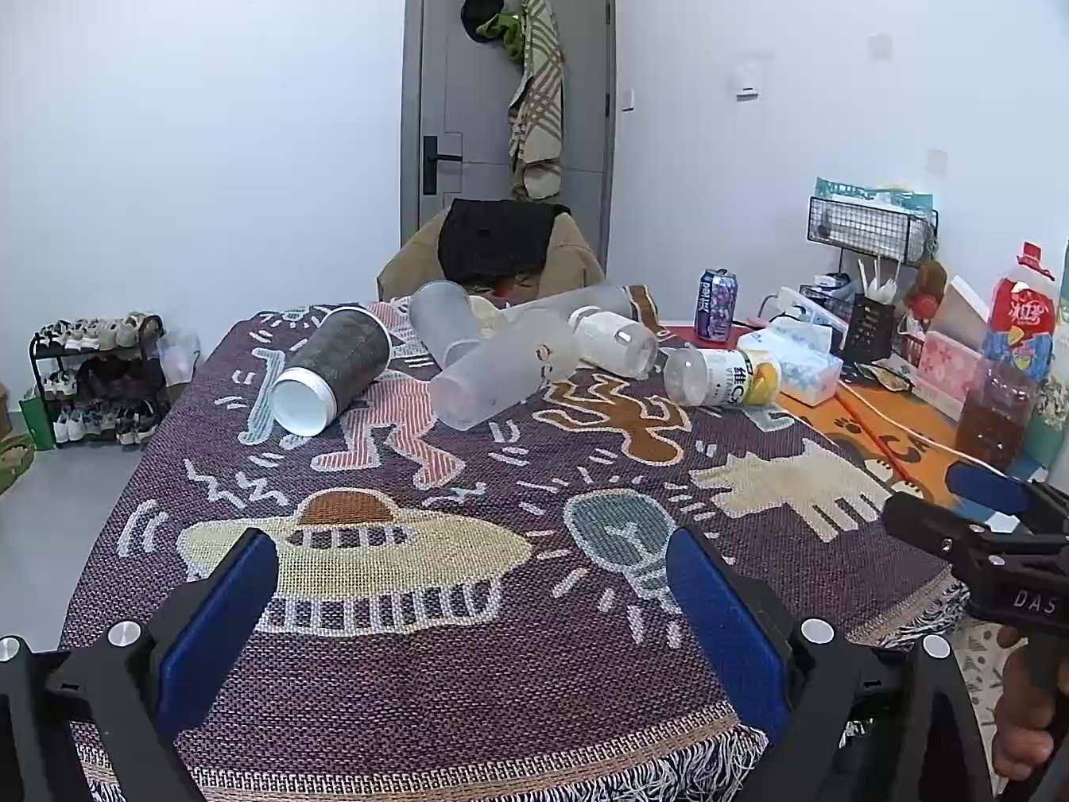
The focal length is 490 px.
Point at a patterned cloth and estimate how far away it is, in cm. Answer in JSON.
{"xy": [391, 648], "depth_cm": 23.3}
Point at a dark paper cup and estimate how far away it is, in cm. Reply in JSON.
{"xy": [331, 368], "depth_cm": 43.2}
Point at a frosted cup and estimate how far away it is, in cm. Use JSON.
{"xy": [502, 370], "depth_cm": 45.8}
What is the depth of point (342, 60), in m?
1.51
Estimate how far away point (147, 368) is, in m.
1.66
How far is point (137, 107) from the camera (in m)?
1.35
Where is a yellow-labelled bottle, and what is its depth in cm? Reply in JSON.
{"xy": [729, 374], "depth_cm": 47.3}
